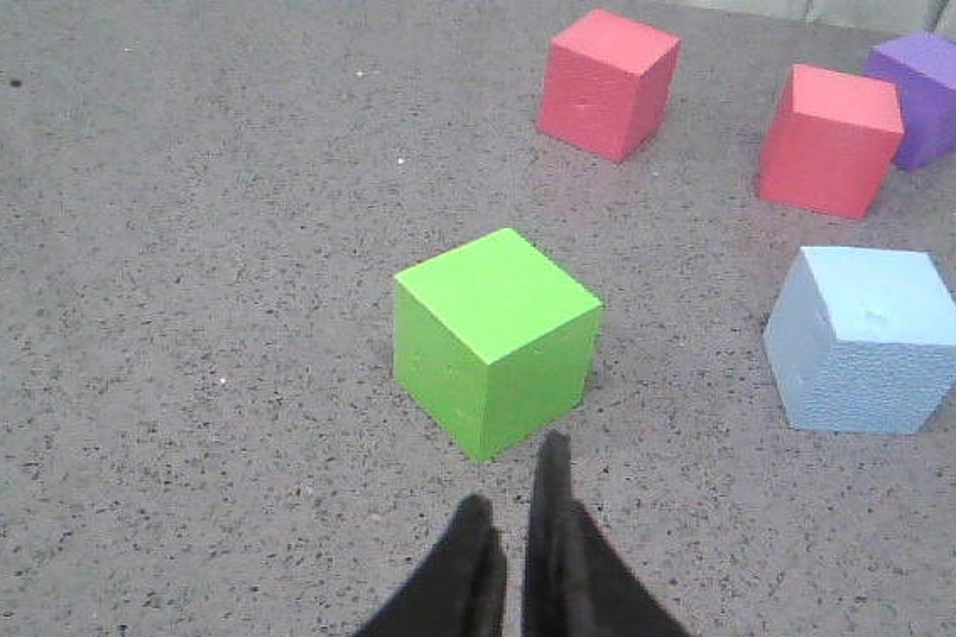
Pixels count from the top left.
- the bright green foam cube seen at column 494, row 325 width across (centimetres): 8.8
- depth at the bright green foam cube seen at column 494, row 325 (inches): 12.4
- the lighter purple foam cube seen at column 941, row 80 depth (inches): 20.0
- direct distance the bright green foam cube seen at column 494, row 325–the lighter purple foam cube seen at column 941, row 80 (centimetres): 36.3
